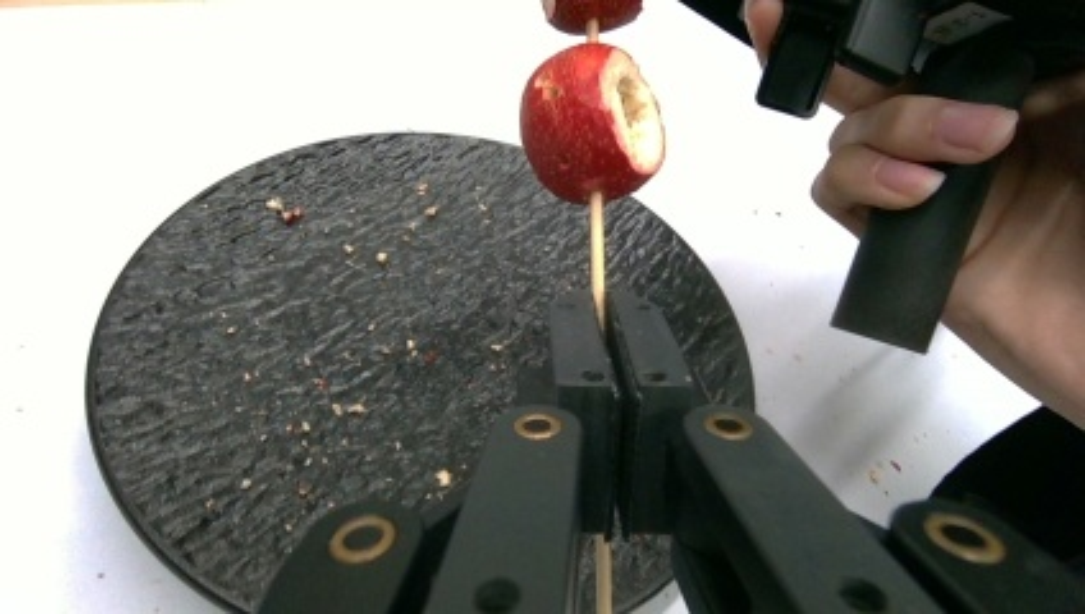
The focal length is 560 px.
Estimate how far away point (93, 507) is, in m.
0.146
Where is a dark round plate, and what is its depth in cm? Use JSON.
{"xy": [303, 367], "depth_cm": 17.4}
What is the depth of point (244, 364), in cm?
16.7
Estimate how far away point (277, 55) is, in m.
0.311
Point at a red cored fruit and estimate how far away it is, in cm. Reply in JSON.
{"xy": [589, 108], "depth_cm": 9.5}
